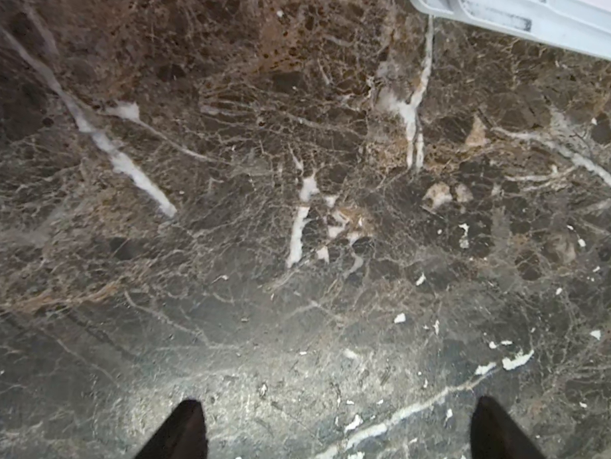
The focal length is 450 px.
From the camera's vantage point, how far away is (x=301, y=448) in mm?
224

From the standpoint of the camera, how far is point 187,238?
19.2 cm

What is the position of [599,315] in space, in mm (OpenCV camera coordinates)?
(175, 47, 263)

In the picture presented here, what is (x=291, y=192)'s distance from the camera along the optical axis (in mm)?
199

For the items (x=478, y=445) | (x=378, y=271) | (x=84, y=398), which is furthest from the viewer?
(x=378, y=271)

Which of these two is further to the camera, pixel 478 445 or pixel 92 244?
pixel 92 244

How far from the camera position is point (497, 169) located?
0.226 meters

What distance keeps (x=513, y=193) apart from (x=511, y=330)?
0.232 ft

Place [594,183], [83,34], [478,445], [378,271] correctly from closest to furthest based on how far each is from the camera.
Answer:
[478,445], [83,34], [378,271], [594,183]

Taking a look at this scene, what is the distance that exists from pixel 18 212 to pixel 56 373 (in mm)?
60

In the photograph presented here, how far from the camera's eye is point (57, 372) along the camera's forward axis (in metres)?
0.189

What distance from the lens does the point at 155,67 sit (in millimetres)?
175

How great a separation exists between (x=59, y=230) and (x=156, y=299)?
1.76 inches

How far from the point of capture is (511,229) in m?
0.235

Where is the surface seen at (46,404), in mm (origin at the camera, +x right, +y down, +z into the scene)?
(-99, 61, 190)

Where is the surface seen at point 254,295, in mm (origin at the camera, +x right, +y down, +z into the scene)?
(-22, 26, 204)

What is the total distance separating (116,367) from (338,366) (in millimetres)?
96

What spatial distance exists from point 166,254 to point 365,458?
0.448ft

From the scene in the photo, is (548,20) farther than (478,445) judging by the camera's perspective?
Yes

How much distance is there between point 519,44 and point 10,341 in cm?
25.8

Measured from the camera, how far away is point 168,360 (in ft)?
0.654

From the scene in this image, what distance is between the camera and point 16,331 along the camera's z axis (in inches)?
7.17

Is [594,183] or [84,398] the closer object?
[84,398]
